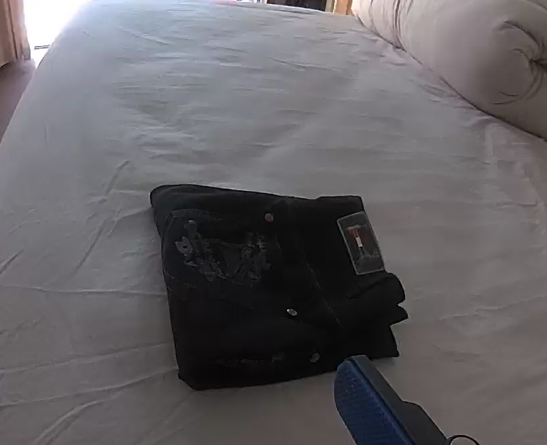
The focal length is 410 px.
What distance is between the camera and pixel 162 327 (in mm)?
331

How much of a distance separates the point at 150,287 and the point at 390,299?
8.86 inches

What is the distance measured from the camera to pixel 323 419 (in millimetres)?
302

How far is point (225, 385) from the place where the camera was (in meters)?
0.300

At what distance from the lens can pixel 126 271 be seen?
36.3cm

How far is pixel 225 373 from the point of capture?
11.86 inches

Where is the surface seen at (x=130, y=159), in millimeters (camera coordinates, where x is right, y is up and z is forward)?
(-175, 80, 488)

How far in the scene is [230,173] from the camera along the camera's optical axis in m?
0.507

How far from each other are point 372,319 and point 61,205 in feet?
1.123

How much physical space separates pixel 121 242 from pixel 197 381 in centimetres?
16.8

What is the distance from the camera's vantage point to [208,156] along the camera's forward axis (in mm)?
525

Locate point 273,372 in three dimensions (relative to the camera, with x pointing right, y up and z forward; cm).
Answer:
(0.4, -11.8, 31.4)

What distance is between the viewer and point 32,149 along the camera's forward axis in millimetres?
467

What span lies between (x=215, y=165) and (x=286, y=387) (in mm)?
295

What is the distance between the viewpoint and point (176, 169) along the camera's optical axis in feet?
1.609

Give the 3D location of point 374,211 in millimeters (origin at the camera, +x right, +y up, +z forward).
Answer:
(130, 14, 515)

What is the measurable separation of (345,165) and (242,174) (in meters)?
0.158
